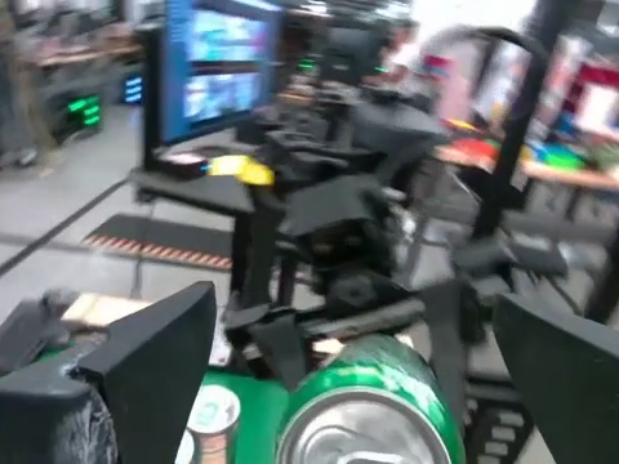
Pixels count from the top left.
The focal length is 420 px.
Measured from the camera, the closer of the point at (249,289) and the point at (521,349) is the point at (521,349).
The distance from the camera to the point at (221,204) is 1160 mm.
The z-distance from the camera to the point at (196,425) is 351 mm.
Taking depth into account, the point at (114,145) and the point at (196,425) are 4810 mm apart.
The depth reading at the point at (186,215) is 3299 mm.
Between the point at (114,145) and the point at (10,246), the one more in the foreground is the point at (10,246).
